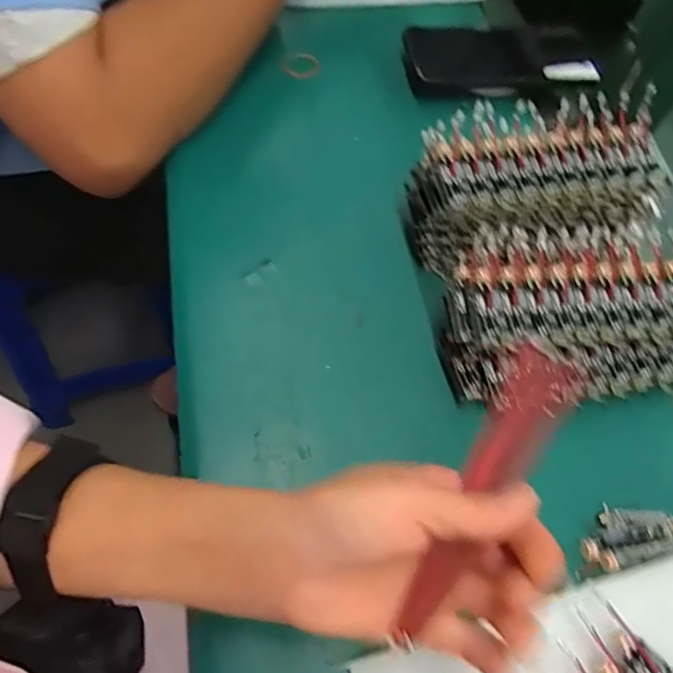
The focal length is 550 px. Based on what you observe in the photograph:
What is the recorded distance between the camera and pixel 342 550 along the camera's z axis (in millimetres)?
195

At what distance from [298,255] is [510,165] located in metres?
0.208

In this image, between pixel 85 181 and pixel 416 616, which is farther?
pixel 85 181

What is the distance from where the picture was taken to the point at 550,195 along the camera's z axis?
34.6 cm

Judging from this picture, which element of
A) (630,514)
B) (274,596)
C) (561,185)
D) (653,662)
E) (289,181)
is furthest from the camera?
(289,181)

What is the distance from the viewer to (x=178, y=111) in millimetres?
389

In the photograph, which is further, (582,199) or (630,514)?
(582,199)

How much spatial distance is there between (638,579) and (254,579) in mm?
206

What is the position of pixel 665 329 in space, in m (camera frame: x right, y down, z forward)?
(0.198, -0.004, 0.332)

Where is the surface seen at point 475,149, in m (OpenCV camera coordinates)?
(0.088, -0.118, 0.350)

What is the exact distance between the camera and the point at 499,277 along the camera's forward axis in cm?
32.6

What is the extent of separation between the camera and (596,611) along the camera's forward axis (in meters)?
0.263

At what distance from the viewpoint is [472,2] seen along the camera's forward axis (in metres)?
0.562

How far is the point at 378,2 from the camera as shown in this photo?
54.2cm

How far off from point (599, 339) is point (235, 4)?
1.129ft

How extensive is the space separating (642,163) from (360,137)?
0.221m

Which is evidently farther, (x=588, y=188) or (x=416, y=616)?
(x=588, y=188)

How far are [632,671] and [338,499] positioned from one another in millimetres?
176

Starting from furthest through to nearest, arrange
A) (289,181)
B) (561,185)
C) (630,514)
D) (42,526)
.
(289,181), (561,185), (630,514), (42,526)

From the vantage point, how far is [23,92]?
1.088 ft

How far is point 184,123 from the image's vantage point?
0.401 metres

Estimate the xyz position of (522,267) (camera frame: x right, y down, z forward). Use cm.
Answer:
(11.1, -4.1, 33.2)

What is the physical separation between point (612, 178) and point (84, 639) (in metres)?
0.391
